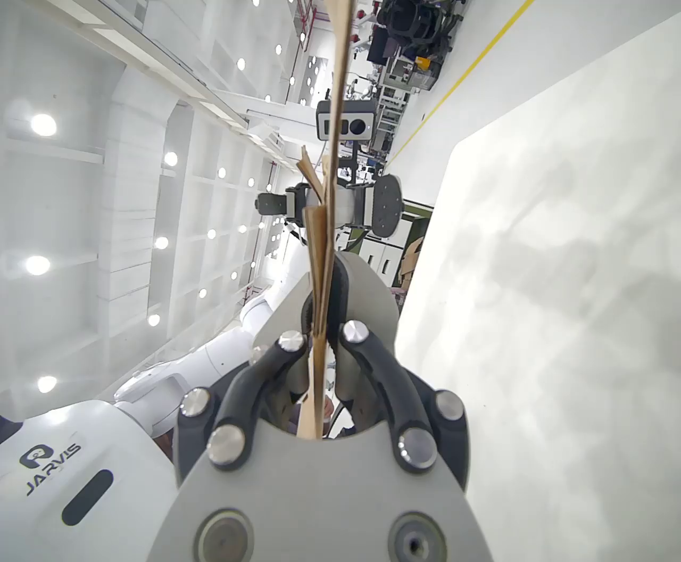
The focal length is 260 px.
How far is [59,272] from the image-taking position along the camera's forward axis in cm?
336.8

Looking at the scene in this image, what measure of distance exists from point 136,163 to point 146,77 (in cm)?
121.8

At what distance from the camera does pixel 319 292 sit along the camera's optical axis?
0.098 m

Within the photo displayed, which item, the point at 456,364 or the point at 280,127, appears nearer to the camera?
the point at 456,364

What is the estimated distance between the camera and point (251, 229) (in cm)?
732.3

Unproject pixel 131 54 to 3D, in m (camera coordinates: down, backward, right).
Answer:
(-2.672, -2.827, -2.411)

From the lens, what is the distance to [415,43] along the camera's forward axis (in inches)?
105.92

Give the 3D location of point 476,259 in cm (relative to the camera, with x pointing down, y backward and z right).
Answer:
(-2.2, -40.4, 24.0)

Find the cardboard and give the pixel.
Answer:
(334, 132)

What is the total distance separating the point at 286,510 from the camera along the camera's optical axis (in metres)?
0.049

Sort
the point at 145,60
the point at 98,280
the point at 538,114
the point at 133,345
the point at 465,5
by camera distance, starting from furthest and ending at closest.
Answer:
the point at 133,345 → the point at 98,280 → the point at 145,60 → the point at 465,5 → the point at 538,114

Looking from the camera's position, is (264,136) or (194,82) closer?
(194,82)

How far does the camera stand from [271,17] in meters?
4.914

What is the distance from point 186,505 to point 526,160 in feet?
1.498

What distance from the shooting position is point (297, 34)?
18.187 ft

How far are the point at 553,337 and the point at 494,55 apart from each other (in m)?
2.396

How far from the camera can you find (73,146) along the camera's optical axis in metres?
2.946

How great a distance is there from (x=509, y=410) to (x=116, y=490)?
485 mm
